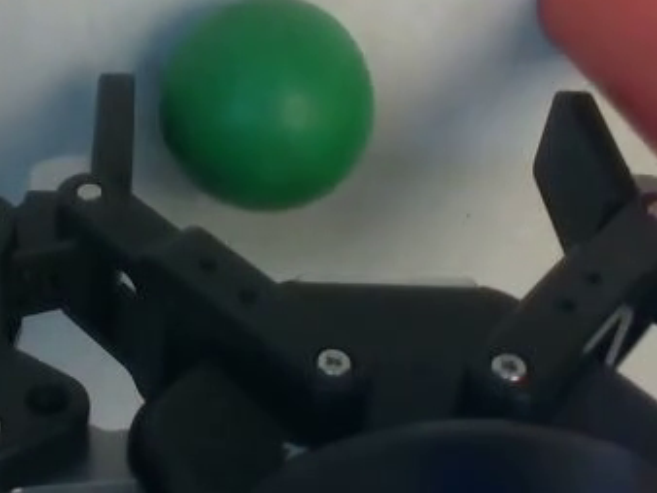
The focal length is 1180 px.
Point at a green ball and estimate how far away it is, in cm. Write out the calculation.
Location: (265, 88)
Endpoints: (192, 179), (342, 29)
Apparent size = sqrt((342 - 192)**2 + (179 - 29)**2) = 212 px
Actual size ~ 4.1 cm
Depth = focal length * actual size / apparent size = 1180 * 4.1 / 212 = 22.8 cm
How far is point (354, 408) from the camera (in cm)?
13.4
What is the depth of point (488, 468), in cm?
11.6
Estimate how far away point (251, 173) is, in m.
0.230
